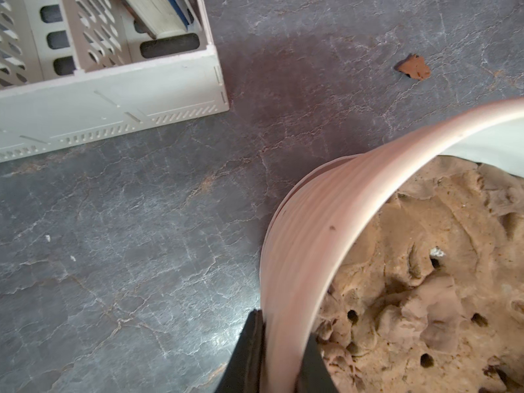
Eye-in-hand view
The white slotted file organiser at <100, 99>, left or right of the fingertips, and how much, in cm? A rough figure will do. 12 cm left
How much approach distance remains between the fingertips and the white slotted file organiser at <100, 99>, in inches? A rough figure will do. 4 in
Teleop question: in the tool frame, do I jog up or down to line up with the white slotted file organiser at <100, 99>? up
